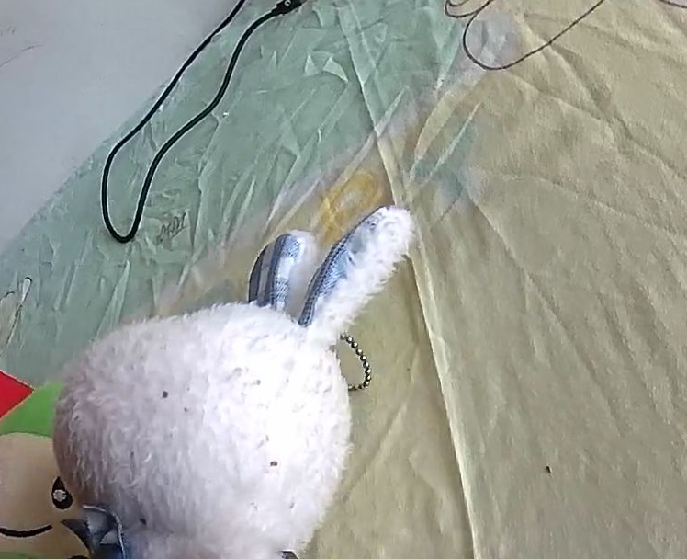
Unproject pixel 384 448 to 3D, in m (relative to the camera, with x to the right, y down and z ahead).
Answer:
(0.013, 0.051, 0.206)

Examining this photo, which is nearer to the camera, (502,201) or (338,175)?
(502,201)

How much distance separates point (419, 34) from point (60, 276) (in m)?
0.35

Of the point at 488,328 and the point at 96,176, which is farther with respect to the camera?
the point at 96,176

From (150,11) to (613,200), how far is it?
0.48 meters

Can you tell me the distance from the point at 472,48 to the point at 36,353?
368 millimetres

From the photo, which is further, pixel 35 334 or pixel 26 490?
pixel 35 334

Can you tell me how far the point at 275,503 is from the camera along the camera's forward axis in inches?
4.94

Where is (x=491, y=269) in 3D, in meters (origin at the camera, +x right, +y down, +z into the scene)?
(0.047, -0.004, 0.215)

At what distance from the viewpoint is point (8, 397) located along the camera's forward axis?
306mm

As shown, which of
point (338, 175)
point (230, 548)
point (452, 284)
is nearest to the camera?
point (230, 548)

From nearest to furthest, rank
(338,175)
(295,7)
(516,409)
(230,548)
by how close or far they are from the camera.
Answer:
(230,548)
(516,409)
(338,175)
(295,7)

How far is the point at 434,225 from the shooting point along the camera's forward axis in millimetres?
246

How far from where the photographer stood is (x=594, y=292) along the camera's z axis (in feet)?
0.60

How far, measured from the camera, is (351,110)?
330mm

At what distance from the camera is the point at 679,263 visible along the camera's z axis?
0.17 metres

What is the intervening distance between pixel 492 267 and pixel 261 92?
0.25 metres

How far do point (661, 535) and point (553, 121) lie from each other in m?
0.14

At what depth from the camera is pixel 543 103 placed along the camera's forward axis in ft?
0.79

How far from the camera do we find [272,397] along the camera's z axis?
0.13 m

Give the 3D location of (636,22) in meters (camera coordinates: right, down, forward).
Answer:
(0.111, -0.097, 0.226)

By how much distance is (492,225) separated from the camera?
0.23 metres
